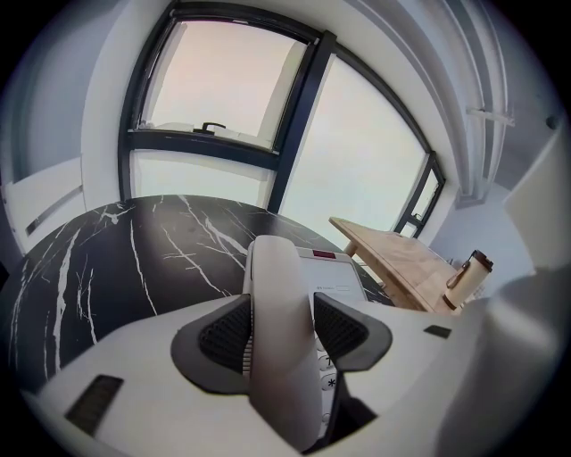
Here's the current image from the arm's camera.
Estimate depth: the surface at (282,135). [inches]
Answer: 25 in.
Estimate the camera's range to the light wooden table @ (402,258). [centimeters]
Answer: 42 cm.
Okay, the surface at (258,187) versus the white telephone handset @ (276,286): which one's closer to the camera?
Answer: The white telephone handset @ (276,286).
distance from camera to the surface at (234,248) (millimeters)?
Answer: 252 mm.
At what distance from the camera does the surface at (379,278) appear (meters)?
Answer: 0.33 m.
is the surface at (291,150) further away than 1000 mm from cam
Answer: Nope.
